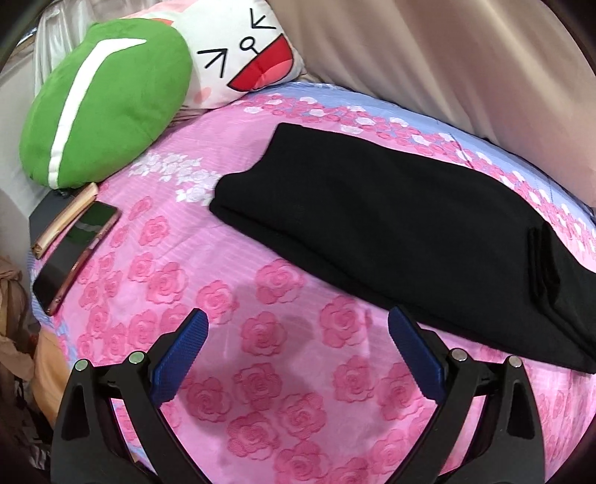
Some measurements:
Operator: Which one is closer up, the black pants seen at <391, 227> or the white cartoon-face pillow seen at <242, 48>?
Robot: the black pants
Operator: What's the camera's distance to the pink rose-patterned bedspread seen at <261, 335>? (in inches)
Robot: ~5.8 inches
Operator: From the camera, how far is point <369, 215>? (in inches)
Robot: ~7.7 inches
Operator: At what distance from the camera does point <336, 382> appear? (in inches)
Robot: ~5.0 inches
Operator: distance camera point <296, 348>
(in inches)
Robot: ~5.6 inches
